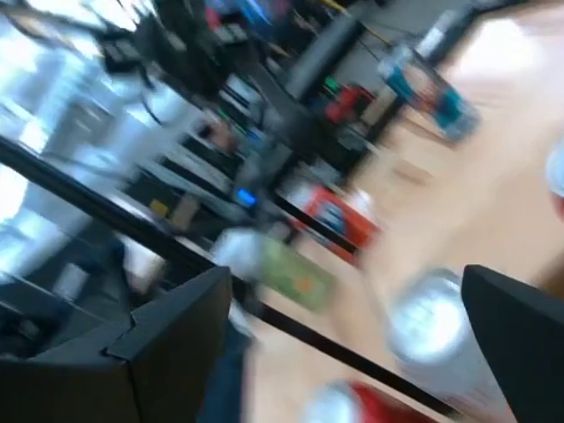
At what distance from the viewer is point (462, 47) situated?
673mm

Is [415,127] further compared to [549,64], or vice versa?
[415,127]

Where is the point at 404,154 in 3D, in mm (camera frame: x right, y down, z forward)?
(205, -95, 618)

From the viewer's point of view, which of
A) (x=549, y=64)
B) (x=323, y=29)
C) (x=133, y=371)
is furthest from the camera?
(x=323, y=29)

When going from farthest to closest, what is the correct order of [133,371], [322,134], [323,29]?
1. [323,29]
2. [322,134]
3. [133,371]

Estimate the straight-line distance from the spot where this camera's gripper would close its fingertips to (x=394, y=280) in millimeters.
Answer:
274

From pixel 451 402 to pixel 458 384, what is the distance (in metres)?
0.016

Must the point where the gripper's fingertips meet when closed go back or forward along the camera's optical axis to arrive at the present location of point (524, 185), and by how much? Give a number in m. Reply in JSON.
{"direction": "forward", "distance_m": 0.179}

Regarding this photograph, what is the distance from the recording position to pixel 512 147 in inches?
12.86

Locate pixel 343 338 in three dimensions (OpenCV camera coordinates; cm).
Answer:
(7.5, 15.4, 45.2)

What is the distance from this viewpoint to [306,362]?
495 mm

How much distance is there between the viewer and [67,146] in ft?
14.149

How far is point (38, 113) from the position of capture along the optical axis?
3733mm

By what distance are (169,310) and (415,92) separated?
47.3 centimetres

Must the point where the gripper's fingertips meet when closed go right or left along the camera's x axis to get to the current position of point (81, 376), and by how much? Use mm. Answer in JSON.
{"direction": "left", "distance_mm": 46}

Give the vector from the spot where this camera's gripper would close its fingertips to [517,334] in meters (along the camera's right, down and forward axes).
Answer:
(0.031, 0.008, -0.030)

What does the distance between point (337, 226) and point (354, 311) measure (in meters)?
0.110

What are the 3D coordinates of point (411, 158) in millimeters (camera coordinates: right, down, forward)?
(206, -85, 588)

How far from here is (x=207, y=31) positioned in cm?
48.7

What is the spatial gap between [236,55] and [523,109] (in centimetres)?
35.1

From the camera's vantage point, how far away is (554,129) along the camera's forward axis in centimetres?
29.5

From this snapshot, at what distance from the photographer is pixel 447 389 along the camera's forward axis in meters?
0.172

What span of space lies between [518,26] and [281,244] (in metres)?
0.482

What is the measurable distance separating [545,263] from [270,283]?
0.366 meters

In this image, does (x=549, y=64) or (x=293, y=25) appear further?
(x=293, y=25)

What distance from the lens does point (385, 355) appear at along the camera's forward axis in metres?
0.372

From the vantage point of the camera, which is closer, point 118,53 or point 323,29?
point 118,53
